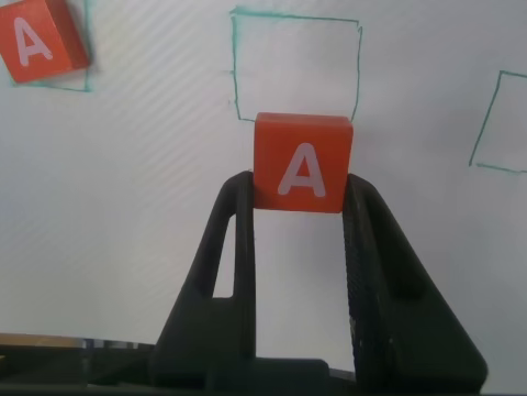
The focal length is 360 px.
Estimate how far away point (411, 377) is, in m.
0.063
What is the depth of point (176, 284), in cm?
22.1
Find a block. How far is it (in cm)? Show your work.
Position in the image: (302, 142)
Opposite edges: (299, 211), (304, 114)
Size in pixels = sqrt((304 - 299)^2 + (211 - 114)^2) = 97 px
Actual size ≈ 3.2 cm
Depth = focal length * actual size / size in pixels = 360 * 3.2 / 97 = 11.9 cm
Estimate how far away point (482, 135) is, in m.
0.173
